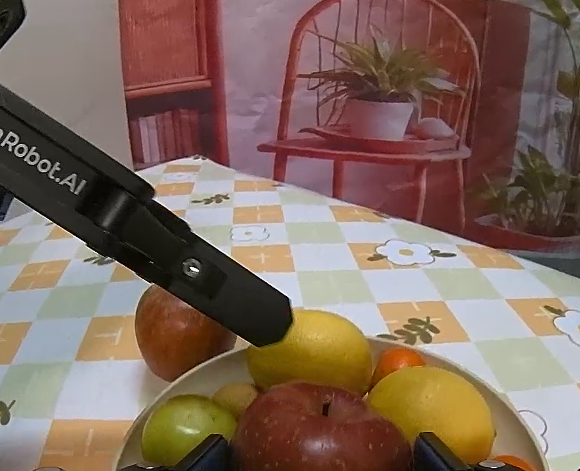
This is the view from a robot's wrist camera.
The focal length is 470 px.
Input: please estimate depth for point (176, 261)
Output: Around 11 cm.
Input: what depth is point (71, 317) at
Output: That's 34 cm.
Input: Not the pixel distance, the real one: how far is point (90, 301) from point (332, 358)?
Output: About 24 cm.
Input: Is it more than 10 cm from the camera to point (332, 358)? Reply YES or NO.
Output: YES
